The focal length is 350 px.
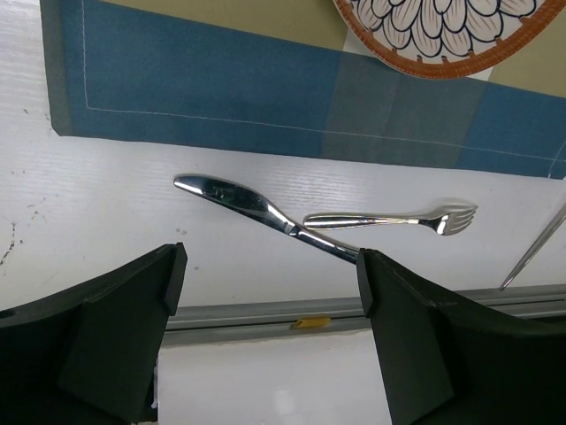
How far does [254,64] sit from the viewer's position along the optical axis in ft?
0.778

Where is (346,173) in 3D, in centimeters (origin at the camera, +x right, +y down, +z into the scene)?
(5.5, -3.6, 30.1)

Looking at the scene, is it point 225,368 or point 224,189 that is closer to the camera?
point 224,189

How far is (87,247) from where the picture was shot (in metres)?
0.273

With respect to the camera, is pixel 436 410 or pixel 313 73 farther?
pixel 313 73

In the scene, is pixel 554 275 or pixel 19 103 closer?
pixel 19 103

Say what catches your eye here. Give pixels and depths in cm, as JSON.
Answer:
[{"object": "knife", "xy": [256, 211], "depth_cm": 29.4}]

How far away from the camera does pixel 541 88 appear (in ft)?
1.013

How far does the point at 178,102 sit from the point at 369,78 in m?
0.142

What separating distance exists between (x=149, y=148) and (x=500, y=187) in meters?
0.341

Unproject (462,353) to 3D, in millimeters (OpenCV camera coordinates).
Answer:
(35, 27, 68)

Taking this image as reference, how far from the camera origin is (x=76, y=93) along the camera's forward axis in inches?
8.51

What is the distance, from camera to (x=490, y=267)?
1.379ft

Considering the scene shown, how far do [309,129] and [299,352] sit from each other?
25.5 centimetres

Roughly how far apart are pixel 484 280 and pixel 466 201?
0.447 ft

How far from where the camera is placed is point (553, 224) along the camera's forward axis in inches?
16.13

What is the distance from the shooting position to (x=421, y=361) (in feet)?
0.288

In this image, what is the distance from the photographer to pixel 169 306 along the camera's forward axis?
13.9 centimetres
